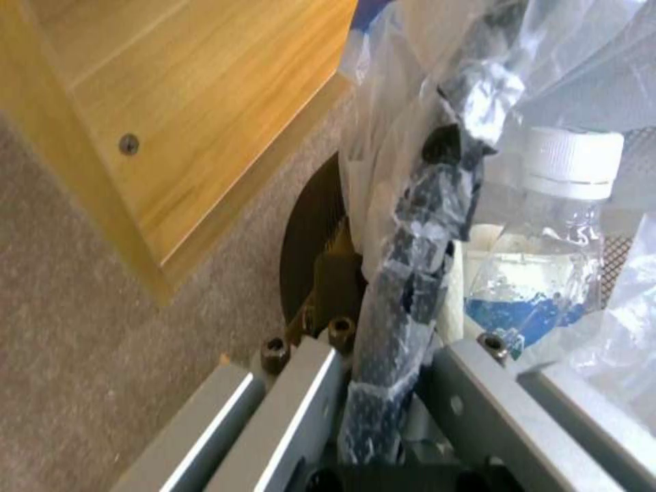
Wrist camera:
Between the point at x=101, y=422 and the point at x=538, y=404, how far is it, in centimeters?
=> It comes to 34.9 cm.
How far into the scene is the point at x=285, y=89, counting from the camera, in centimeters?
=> Somewhere near 31.8 cm.
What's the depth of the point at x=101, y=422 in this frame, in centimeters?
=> Somewhere near 29.7 cm.
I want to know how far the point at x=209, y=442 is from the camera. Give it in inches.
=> Roughly 2.4 in from the viewpoint.
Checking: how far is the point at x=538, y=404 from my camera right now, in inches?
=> 2.7 in, roughly.
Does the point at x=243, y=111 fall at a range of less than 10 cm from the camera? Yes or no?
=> no
